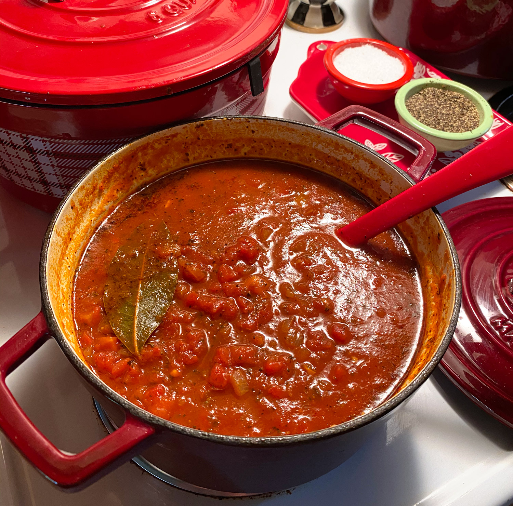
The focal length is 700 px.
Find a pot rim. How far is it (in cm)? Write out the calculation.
Position in the image: (227, 438)
Endpoints: (42, 308), (449, 339)
Size in pixels = sqrt((449 - 42)^2 + (339 - 308)^2) = 408 px
True size: about 21.2 cm
Distance from the camera = focal length * true size / size in pixels = 700 * 21.2 / 408 = 36.4 cm
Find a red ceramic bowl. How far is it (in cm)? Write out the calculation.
Position in the image: (364, 88)
Endpoints: (324, 65), (410, 78)
Size in pixels = sqrt((410 - 324)^2 + (78 - 65)^2) = 87 px
True size: about 7.4 cm
Distance from the camera = focal length * true size / size in pixels = 700 * 7.4 / 87 = 59.5 cm
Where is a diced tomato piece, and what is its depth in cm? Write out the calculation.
Position in the image: (244, 250)
Endpoints: (224, 253), (259, 247)
Size in pixels = sqrt((259 - 224)^2 + (253 - 247)^2) = 36 px
True size: about 2.3 cm
Distance from the camera = focal length * true size / size in pixels = 700 * 2.3 / 36 = 44.7 cm
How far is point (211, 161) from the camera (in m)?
0.515
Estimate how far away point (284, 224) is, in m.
0.486
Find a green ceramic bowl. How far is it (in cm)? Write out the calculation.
Position in the image: (440, 135)
Endpoints: (396, 99), (489, 129)
Size in pixels = sqrt((489 - 396)^2 + (129 - 99)^2) = 98 px
True size: about 8.0 cm
Distance from the camera = focal length * true size / size in pixels = 700 * 8.0 / 98 = 57.1 cm
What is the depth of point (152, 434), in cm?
36.1
